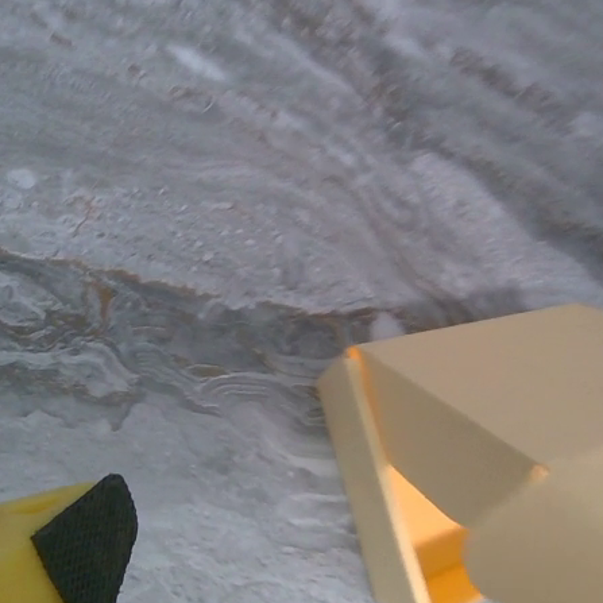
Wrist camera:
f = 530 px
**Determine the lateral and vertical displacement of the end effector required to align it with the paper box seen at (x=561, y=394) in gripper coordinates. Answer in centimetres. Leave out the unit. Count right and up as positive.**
[6.0, -3.1]

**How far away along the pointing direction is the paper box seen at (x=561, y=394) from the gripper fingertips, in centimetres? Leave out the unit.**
8.3

